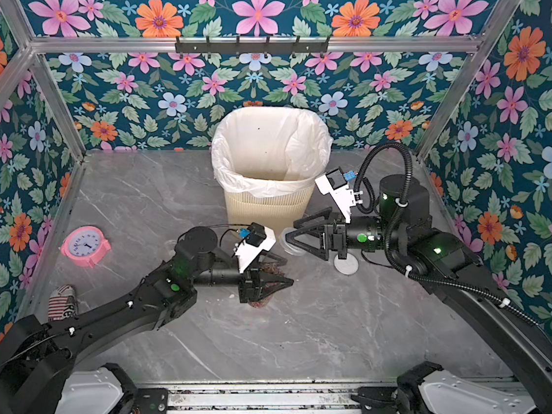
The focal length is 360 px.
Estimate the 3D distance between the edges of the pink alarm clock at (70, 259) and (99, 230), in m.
0.10
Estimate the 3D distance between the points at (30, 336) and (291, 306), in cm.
61.5
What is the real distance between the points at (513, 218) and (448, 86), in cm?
41.8
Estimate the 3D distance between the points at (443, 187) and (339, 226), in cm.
77.6
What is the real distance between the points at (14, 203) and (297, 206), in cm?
72.3
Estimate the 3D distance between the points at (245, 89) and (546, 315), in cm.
91.7
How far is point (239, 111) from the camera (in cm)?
90.6
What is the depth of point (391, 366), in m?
0.81
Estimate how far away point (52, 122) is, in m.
1.11
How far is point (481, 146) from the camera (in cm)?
98.4
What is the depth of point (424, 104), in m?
1.12
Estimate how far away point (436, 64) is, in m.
1.01
